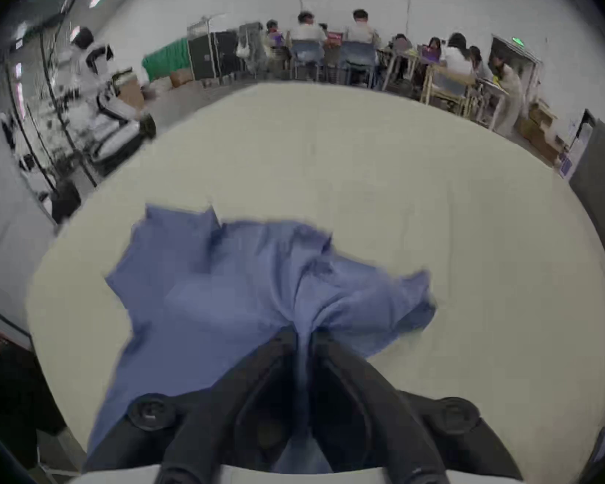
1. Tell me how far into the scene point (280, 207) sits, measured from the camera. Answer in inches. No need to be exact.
Around 13 in.
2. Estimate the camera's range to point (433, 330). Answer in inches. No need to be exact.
I'd say 8 in.
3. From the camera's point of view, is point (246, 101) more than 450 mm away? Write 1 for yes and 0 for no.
1
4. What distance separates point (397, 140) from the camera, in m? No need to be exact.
Its depth is about 0.47 m.
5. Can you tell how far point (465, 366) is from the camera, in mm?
It's roughly 167 mm from the lens.
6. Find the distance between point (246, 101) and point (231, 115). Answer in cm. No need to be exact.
It comes to 21 cm.
